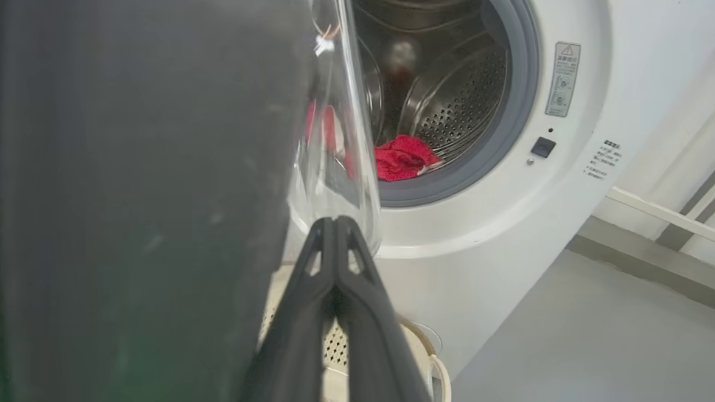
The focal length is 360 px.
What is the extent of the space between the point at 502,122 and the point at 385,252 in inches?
9.77

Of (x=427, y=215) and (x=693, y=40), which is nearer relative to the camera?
(x=693, y=40)

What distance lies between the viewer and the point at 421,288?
574mm

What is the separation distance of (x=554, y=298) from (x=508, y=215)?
75.0 centimetres

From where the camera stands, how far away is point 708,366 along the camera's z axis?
1.056 metres

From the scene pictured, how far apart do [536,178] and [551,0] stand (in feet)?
0.698

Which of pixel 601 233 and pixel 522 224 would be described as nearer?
pixel 522 224

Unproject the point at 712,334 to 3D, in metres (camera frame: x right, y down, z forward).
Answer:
(1.205, 0.453, 1.227)

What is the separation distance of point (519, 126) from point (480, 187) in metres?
0.096

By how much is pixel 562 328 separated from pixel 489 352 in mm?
306

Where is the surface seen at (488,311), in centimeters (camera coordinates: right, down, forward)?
(20.6, 17.5, 57.7)

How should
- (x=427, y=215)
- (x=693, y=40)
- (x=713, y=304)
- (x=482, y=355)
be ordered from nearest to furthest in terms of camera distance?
(x=693, y=40)
(x=427, y=215)
(x=482, y=355)
(x=713, y=304)

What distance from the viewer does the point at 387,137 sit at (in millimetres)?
619

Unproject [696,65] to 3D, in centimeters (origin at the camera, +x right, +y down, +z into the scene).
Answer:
(36.3, -14.5, 38.3)

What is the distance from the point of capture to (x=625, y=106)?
41.3cm

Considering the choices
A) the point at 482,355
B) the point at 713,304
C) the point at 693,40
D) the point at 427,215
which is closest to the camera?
the point at 693,40

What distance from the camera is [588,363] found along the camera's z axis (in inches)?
35.30

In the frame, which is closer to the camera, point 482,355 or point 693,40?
point 693,40

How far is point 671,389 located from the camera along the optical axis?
0.920m

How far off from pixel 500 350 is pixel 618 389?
0.308m

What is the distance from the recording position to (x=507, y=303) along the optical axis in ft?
1.843

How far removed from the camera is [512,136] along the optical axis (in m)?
0.462

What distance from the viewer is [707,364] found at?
1.066 m
